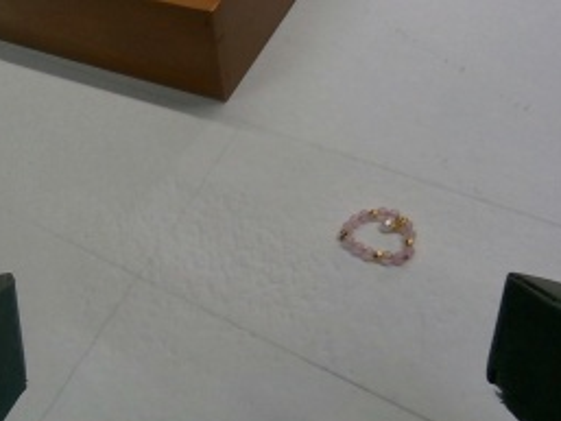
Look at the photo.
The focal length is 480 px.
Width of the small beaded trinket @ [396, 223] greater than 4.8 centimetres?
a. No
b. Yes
a
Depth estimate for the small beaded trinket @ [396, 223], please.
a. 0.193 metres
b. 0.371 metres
a
